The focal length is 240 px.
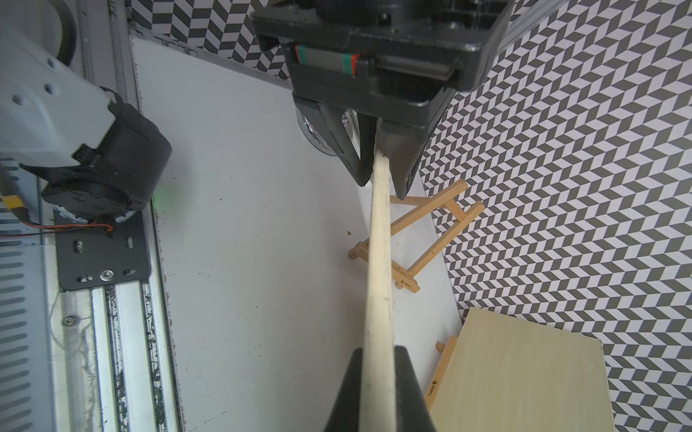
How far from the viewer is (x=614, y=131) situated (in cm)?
52.0

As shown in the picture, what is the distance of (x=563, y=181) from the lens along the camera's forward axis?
0.583 m

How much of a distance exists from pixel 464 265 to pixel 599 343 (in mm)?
330

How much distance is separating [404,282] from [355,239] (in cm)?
15.3

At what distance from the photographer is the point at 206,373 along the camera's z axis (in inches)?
13.15

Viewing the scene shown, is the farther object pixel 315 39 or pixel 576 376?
pixel 576 376

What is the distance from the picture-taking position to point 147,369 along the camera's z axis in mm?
296

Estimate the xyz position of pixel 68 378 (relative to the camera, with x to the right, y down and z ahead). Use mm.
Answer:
(-303, 154, 255)

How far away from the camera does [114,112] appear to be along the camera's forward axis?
216 mm

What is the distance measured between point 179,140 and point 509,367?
0.800 m

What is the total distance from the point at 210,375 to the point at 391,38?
1.381 feet

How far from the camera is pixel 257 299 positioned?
0.409 metres

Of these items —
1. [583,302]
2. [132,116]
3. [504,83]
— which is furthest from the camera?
[504,83]

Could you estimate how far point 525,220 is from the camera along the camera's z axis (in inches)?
25.10

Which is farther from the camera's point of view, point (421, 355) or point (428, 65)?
point (421, 355)

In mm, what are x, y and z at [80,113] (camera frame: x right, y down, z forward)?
(-221, -81, 194)

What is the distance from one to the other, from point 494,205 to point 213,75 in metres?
0.749

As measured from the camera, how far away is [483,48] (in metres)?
0.070

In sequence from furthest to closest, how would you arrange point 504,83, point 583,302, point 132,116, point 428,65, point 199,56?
point 504,83
point 583,302
point 199,56
point 132,116
point 428,65

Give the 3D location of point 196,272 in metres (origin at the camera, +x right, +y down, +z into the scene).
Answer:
(-0.237, 0.071, 0.361)

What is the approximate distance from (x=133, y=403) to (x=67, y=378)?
0.221 ft

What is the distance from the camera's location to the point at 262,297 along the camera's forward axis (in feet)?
1.360

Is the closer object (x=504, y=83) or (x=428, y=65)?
(x=428, y=65)
